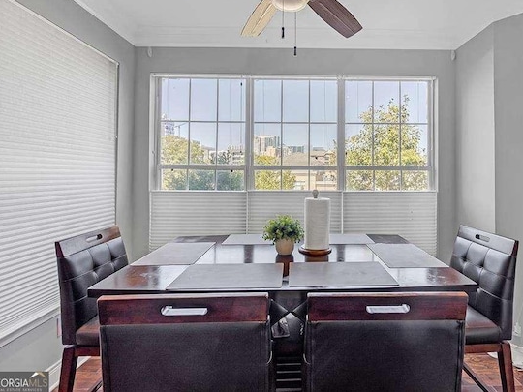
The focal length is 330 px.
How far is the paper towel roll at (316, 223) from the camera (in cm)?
188.2
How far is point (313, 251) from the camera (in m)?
1.88
